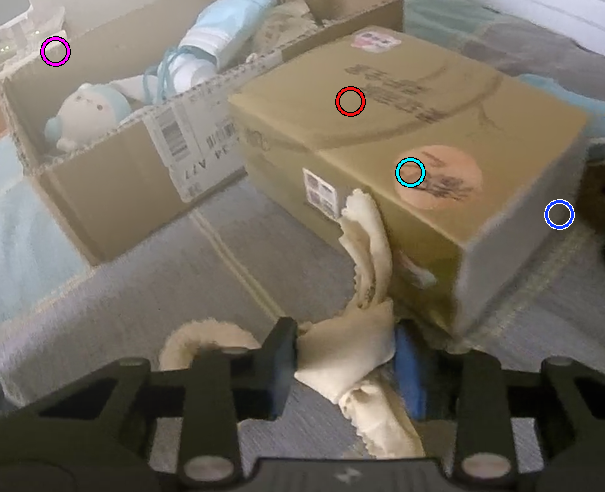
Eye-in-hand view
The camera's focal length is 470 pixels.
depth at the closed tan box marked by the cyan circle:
15.1 centimeters
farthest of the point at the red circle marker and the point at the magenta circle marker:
the point at the magenta circle marker
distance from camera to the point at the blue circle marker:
18.5 centimeters
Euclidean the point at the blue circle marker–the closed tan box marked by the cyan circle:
8.4 centimeters
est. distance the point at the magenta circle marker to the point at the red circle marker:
20.9 centimeters
